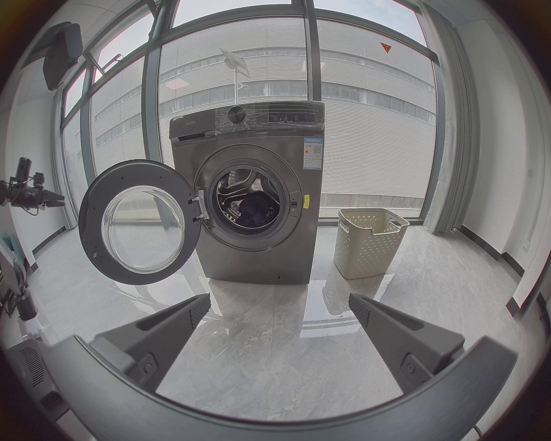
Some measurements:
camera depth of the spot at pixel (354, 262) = 71.9 centimeters.
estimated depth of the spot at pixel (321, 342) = 48.4 centimeters.
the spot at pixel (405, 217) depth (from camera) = 141.7 centimeters.
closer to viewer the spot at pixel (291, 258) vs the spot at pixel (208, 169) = The spot at pixel (208, 169).
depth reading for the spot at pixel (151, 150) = 105.3 centimeters.
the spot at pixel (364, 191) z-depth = 130.1 centimeters.
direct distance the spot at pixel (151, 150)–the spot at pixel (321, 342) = 185.3 centimeters.
